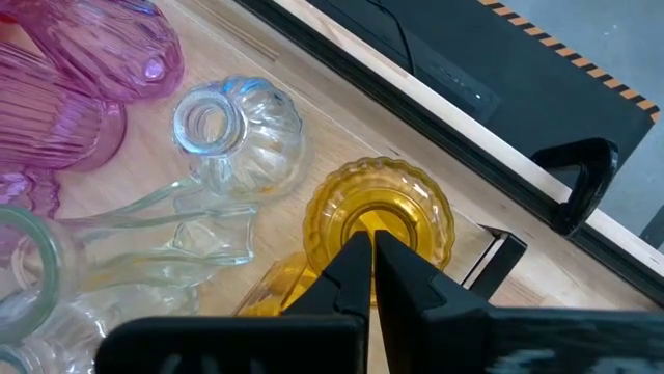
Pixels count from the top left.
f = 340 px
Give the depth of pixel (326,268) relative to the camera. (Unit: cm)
Approximately 7.7 centimeters.
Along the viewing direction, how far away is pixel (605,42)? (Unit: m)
About 1.155 meters.
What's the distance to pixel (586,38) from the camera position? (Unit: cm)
It's about 116.0 centimeters away.
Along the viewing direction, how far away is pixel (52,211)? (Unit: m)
That's 0.218 meters.
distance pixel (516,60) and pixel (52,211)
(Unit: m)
1.325 meters
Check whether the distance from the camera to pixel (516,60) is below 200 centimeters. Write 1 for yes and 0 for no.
1
